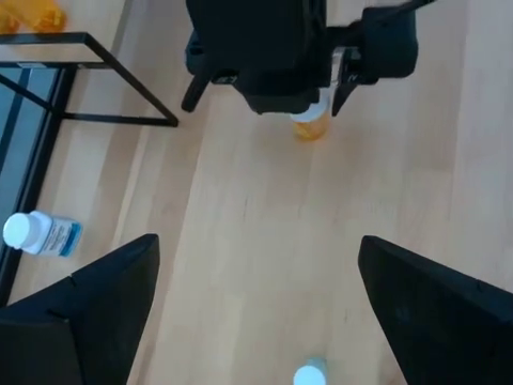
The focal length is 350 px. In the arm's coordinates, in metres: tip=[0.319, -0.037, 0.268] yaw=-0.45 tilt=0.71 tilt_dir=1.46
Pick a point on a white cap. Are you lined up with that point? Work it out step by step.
White cap: pixel (21, 226)
Going straight down, the gripper lands at: (311, 291)
Offset right in the image ≈ -0.320 m
Offset up in the image ≈ 0.073 m
Image right, in the arm's axes = (cos(yaw), sin(yaw)) = (cos(-0.45), sin(-0.45)) = (0.900, -0.435)
Image up, in the arm's axes = (-sin(yaw), cos(yaw)) = (0.435, 0.900)
Move = offset right · image right + offset up · image up = -0.320 · (0.900, -0.435) + 0.073 · (0.435, 0.900) = (-0.256, 0.205) m
New position = tip + move = (0.319, -0.037) + (-0.256, 0.205) = (0.063, 0.168) m
Length of the move = √((-0.256)² + 0.205²) = 0.328 m
Lined up (within 0.02 m)? 0.328 ≥ 0.02, so no
